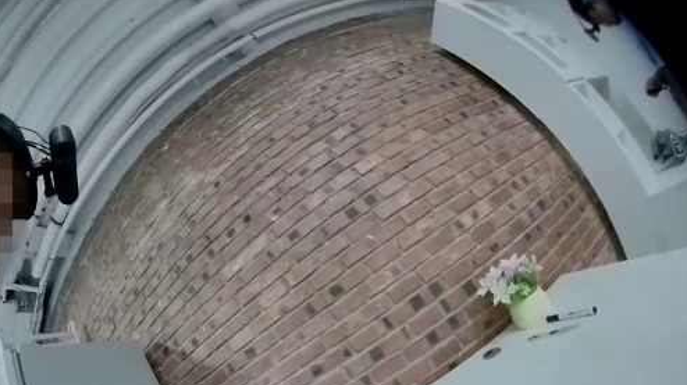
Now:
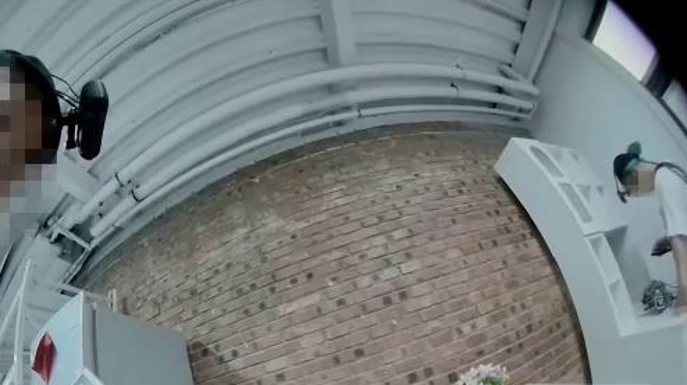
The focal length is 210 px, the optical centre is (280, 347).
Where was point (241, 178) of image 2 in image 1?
[151, 153]
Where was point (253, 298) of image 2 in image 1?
[193, 271]
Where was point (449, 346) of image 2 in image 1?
[453, 248]
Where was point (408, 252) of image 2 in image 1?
[359, 148]
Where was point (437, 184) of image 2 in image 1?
[369, 71]
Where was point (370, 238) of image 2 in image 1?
[306, 149]
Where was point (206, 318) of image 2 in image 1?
[156, 314]
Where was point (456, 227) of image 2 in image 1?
[410, 107]
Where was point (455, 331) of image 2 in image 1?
[454, 226]
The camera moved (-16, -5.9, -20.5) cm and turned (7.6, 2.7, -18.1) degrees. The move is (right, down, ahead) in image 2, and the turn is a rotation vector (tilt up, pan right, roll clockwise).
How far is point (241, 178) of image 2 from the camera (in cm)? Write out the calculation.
In image 1: (151, 153)
Lens distortion: too large to triangulate
Depth ≈ 116.2 cm
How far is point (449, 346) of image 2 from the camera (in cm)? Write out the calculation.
In image 1: (453, 248)
Lens distortion: too large to triangulate
Depth ≈ 77.3 cm
